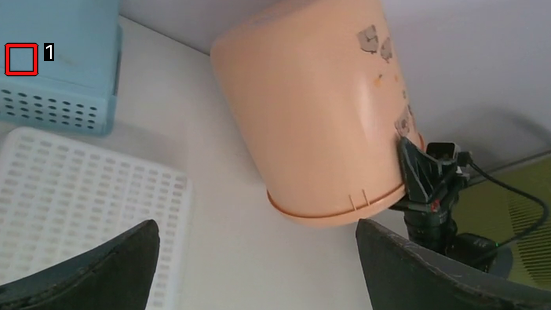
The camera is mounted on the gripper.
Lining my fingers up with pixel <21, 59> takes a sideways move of 26.8 cm left.
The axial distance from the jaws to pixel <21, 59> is 26.9 cm.
